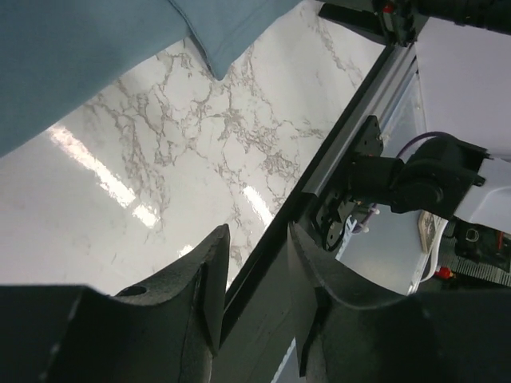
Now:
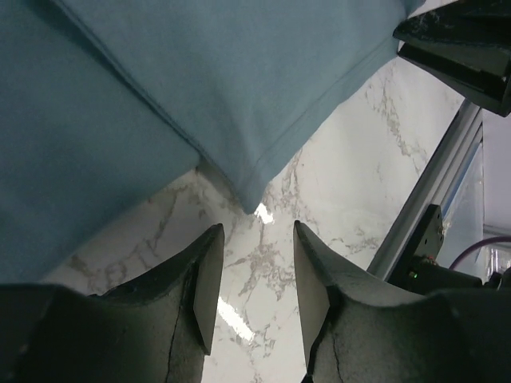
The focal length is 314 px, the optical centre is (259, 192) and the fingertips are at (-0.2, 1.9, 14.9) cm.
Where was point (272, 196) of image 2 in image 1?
[235, 75]
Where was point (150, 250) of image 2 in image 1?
[160, 91]
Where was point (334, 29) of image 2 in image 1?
out of view
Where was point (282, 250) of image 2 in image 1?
[245, 116]
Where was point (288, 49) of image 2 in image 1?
out of view
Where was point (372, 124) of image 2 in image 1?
[308, 38]
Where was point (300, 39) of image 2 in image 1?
out of view
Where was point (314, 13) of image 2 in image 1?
out of view
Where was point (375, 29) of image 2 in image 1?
out of view
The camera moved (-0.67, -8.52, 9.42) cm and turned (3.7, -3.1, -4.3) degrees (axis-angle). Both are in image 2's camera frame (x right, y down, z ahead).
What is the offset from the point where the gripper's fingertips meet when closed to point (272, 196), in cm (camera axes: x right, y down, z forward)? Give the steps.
In image 1: (235, 75)
Lens distortion: small
Without the rotation = (235, 75) rotated by (-3.7, 3.1, 4.3) degrees = (260, 97)
Shift in y = 97 − 196 = -99 px
Pixels from centre = 97 − 192 = -95 px
Depth = (focal length × move down − pixels from centre × move ahead) / shift = (314 × (-8.52) − (-95) × 9.42) / (-99) = (-2675.28 − (-894.9)) / (-99) = -1780.38 / (-99) = 18.0 cm
Right of the camera = (x − centre x) × depth / focal length = (272 − 259) × 18.0 / 314 = 0.7 cm
Down from the camera = (y − centre y) × depth / focal length = (196 − 192) × 18.0 / 314 = 0.2 cm
Offset = (right, down, depth) − fingertips = (0.7, 0.2, 18.0) − (-0.2, 1.9, 14.9) = (0.9, -1.7, 3.1) cm
Between the fingers? no
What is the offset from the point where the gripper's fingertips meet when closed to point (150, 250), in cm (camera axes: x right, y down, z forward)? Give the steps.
In image 1: (160, 91)
Lens distortion: small
Without the rotation = (160, 91) rotated by (-3.7, 3.1, 4.3) degrees = (187, 108)
Shift in y = 108 − 250 = -142 px
Pixels from centre = 108 − 192 = -84 px
Depth = (focal length × move down − pixels from centre × move ahead) / shift = (314 × (-8.52) − (-84) × 9.42) / (-142) = (-2675.28 − (-791.28)) / (-142) = -1884 / (-142) = 13.3 cm
Right of the camera = (x − centre x) × depth / focal length = (150 − 259) × 13.3 / 314 = -4.6 cm
Down from the camera = (y − centre y) × depth / focal length = (250 − 192) × 13.3 / 314 = 2.5 cm
Offset = (right, down, depth) − fingertips = (-4.6, 2.5, 13.3) − (-0.2, 1.9, 14.9) = (-4.4, 0.6, -1.6) cm
Between the fingers? maybe
